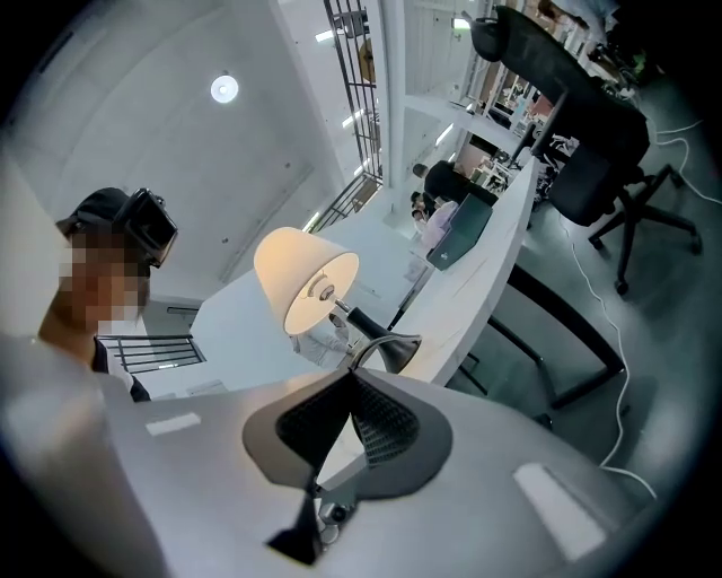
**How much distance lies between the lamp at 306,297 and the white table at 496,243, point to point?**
Roughly 36.4 cm.

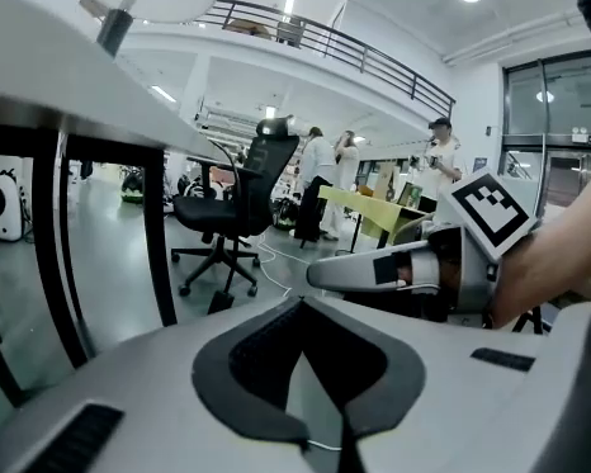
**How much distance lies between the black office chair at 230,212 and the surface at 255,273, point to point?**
Roughly 54.3 cm.

